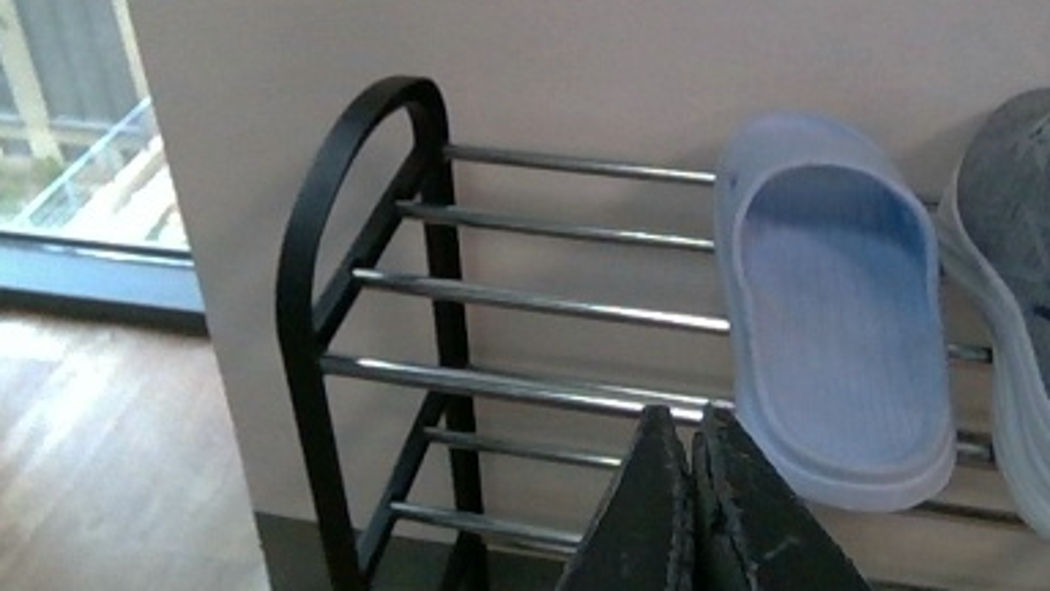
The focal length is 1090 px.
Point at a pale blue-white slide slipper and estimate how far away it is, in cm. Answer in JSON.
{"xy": [827, 247], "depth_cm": 48.3}
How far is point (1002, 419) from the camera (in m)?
0.39
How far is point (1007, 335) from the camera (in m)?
0.40
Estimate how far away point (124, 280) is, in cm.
131.3
